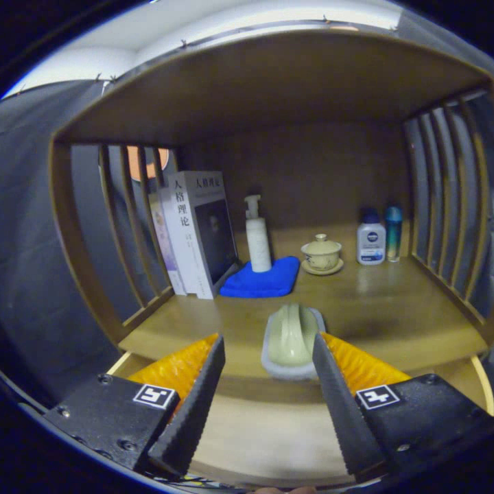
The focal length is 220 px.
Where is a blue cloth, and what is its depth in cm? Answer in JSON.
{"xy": [248, 285], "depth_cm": 39.8}
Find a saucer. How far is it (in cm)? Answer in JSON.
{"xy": [305, 266], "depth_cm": 45.8}
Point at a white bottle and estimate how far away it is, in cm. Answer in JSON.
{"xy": [369, 232], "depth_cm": 43.0}
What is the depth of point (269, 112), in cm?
31.8
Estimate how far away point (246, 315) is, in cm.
33.5
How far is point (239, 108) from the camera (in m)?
0.283
